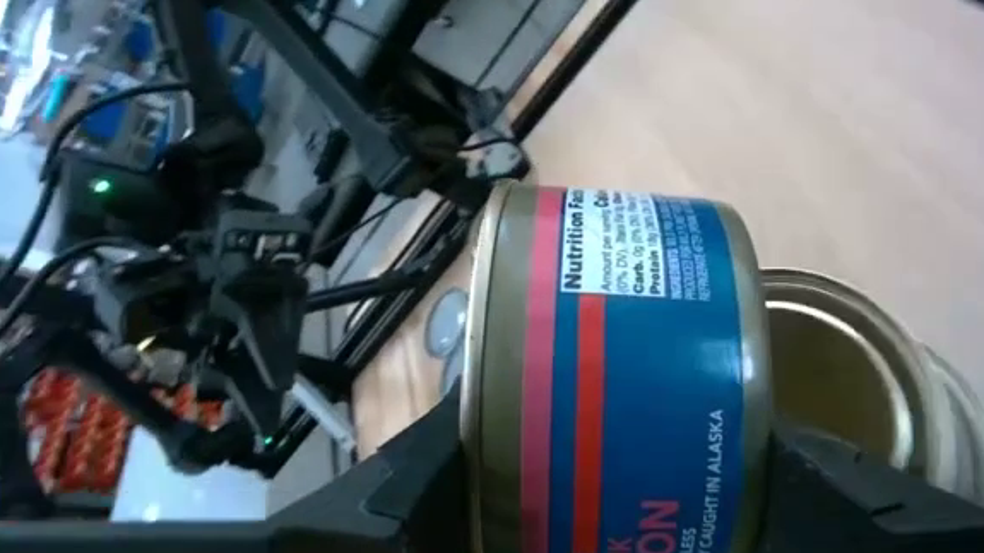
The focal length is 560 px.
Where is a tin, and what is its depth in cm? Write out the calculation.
Location: (616, 367)
Edge pixels: (462, 392), (769, 392)
Apparent size = 769 - 462 = 307 px
Real size ≈ 4.5 cm
Distance from the camera = focal length * real size / apparent size = 560 * 4.5 / 307 = 8.2 cm
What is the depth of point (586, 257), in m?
0.088
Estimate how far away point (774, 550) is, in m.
0.080
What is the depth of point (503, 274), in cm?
8.6
